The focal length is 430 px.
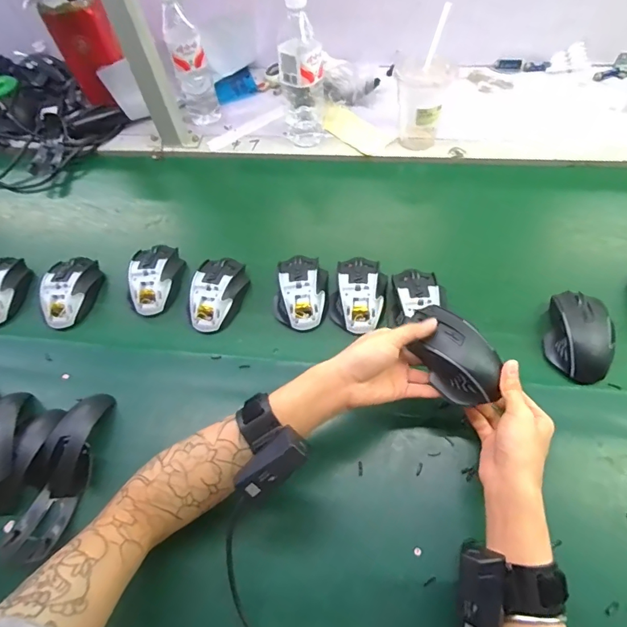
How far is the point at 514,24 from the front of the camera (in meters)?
0.800

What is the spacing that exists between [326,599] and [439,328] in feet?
0.926

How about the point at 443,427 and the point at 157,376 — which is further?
the point at 157,376

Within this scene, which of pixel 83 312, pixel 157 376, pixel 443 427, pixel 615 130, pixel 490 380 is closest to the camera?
pixel 490 380

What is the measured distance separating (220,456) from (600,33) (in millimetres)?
969

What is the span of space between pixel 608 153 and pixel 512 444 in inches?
23.25

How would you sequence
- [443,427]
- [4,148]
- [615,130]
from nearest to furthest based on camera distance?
1. [443,427]
2. [615,130]
3. [4,148]

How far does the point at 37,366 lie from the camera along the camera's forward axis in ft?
1.917

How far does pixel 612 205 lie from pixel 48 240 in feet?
2.885

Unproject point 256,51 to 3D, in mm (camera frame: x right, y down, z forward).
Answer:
(-117, -540, 891)

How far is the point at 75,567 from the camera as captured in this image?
1.047 feet

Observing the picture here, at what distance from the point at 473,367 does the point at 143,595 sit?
0.386 meters

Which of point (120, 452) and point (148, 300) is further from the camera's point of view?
point (148, 300)

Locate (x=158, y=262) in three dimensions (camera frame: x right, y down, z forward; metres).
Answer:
(-0.223, -0.074, 0.621)

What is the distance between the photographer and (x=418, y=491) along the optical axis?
45.1cm

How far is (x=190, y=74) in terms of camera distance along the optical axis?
0.763 m

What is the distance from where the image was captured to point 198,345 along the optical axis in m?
0.572

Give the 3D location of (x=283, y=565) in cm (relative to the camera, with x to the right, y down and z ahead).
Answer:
(-3.0, 25.0, 42.8)

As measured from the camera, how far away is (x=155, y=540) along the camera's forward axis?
0.405 m

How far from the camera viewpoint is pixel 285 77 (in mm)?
692

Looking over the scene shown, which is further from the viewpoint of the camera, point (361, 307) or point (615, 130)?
point (615, 130)

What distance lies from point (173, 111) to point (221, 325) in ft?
1.464

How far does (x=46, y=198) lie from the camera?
2.597 feet
